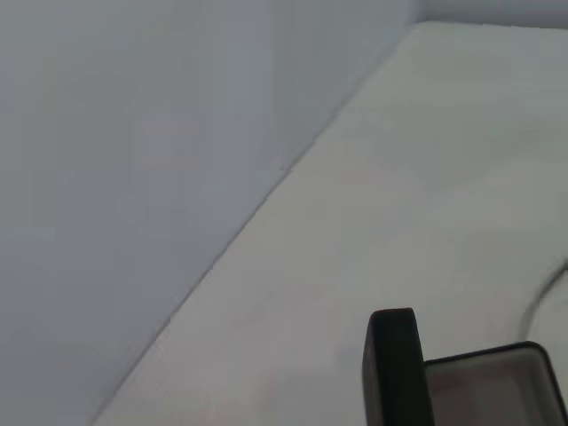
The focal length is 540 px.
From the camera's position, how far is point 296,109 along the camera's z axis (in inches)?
19.96

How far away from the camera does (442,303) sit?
391mm

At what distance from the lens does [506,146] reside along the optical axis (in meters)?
0.529

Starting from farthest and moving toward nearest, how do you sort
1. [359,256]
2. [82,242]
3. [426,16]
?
[426,16], [359,256], [82,242]

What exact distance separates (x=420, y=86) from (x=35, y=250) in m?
0.492

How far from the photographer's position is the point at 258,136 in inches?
18.05

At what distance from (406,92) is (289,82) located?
0.692 feet

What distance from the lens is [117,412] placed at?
14.12 inches

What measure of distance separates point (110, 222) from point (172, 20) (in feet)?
0.418

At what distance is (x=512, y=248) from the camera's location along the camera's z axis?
42.5 cm

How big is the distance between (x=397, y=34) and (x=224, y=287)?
44.1 cm

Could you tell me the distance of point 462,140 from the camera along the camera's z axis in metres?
0.546

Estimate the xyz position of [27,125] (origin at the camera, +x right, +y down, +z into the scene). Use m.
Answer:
(-0.122, -0.044, 0.265)

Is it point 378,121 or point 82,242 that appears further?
point 378,121

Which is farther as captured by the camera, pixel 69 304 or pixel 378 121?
pixel 378 121

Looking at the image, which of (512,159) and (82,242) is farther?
(512,159)

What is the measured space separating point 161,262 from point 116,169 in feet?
0.285

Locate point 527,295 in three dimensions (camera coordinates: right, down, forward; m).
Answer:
(0.177, 0.057, 0.388)

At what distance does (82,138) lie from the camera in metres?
0.295

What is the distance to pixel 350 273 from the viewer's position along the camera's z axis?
425mm

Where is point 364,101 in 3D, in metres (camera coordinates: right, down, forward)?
(0.100, -0.132, 0.630)

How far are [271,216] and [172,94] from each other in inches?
6.83

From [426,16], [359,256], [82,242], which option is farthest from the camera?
[426,16]
